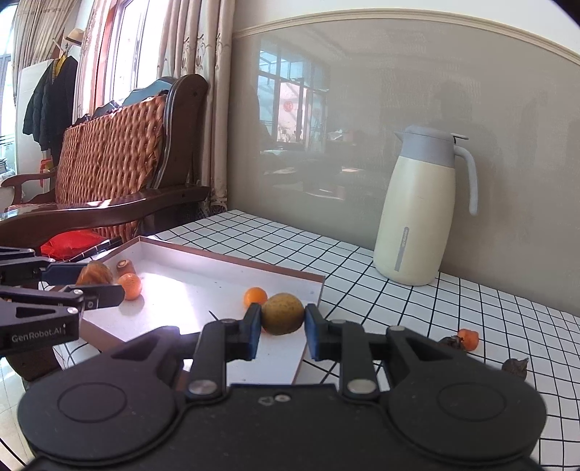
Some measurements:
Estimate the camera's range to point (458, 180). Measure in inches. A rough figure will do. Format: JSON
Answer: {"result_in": 18}
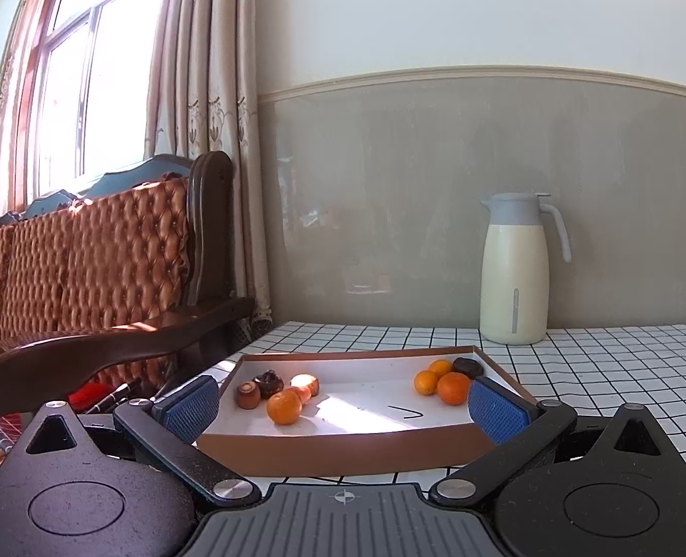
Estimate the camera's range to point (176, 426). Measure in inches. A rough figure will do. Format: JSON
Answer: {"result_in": 4}
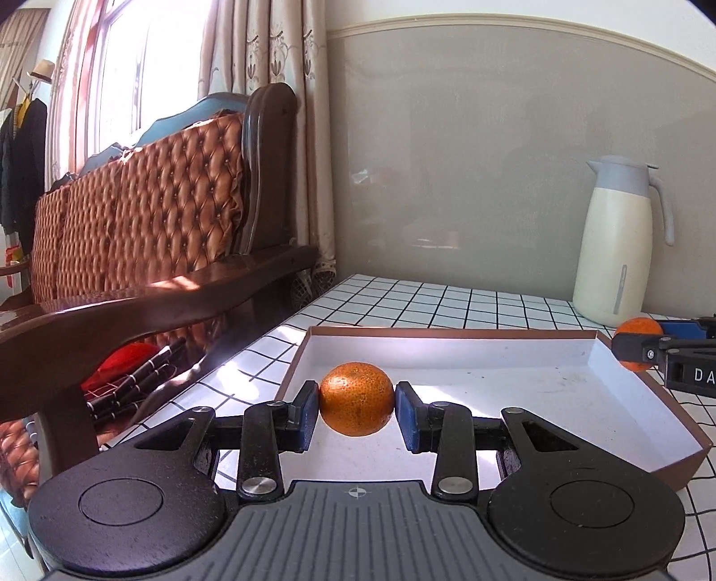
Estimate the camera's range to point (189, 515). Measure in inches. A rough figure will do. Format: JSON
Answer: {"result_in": 2}
